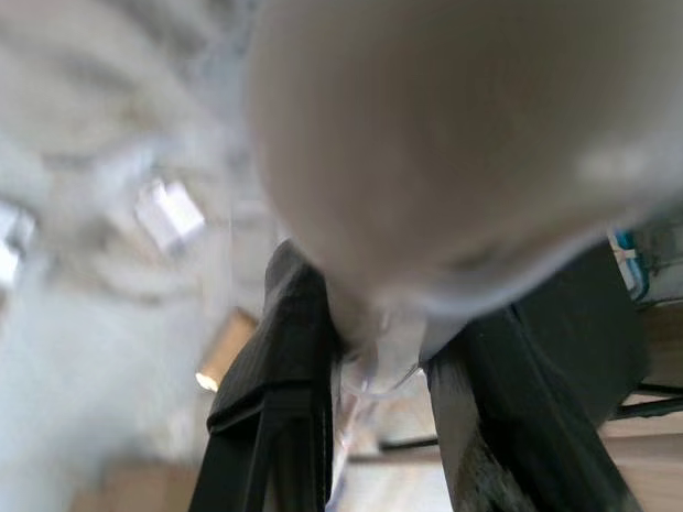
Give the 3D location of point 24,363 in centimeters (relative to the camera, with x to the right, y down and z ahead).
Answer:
(-45.2, 15.4, 65.0)

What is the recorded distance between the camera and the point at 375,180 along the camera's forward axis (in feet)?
0.226

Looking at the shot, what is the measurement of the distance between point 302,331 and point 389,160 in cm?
2.9

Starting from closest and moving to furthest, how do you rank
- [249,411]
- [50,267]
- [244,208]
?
[249,411] → [50,267] → [244,208]

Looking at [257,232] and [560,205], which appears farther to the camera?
[257,232]

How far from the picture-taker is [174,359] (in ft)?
2.450

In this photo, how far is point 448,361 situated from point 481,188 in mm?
28

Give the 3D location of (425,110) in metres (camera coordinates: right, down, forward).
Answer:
(0.012, -0.021, 0.064)

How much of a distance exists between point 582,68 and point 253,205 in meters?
0.841

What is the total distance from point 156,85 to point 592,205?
3.006 feet

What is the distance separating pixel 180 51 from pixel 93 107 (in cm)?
20.4

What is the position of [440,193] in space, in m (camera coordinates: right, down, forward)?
(0.015, -0.009, 0.067)

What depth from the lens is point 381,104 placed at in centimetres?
6.5

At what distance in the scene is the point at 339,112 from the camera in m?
0.068

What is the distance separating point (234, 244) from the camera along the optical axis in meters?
0.839

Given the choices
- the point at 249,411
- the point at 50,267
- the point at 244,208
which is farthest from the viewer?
the point at 244,208

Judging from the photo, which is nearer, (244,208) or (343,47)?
(343,47)

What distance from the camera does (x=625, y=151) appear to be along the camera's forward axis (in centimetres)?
6.9

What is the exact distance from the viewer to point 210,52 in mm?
908

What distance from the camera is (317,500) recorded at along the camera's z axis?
61mm

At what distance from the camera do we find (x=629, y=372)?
778mm

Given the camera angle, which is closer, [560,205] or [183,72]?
[560,205]

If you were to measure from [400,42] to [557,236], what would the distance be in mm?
39
